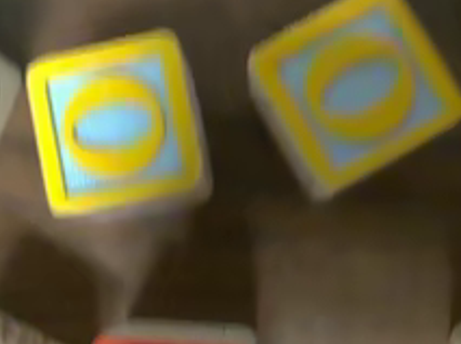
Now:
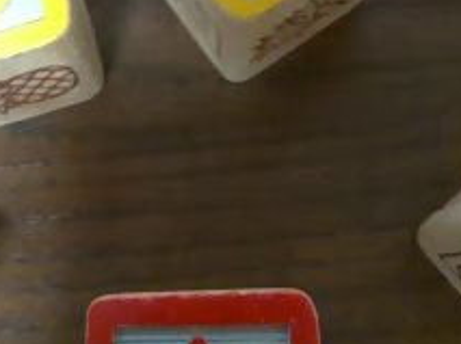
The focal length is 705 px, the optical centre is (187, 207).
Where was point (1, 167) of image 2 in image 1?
[127, 247]
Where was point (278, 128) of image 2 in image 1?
[347, 238]
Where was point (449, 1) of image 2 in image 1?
out of view
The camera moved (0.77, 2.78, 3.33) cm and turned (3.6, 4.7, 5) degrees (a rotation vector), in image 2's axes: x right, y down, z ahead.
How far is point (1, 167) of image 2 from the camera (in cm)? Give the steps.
Match in image 1: (127, 247)
Lens distortion: small
Corrected for the turn = (127, 247) rotated by (-3.6, -4.7, -5) degrees = (73, 300)
Disparity in y = 300 - 167 = 133 px
Pixels from centre = 300 - 207 = 93 px
Depth = (focal length · move down - pixels from centre · move ahead) / disparity = (705 · 2.78 - 93 · 3.33) / 133 = (1959.9 - 309.69) / 133 = 1650.21 / 133 = 12.4 cm
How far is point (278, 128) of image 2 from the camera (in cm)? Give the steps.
Match in image 1: (347, 238)
Lens distortion: small
Corrected for the turn = (347, 238) rotated by (-3.6, -4.7, -5) degrees = (292, 270)
Disparity in y = 270 - 128 = 142 px
Pixels from centre = 270 - 207 = 63 px
Depth = (focal length · move down - pixels from centre · move ahead) / disparity = (705 · 2.78 - 63 · 3.33) / 142 = (1959.9 - 209.79) / 142 = 1750.11 / 142 = 12.3 cm
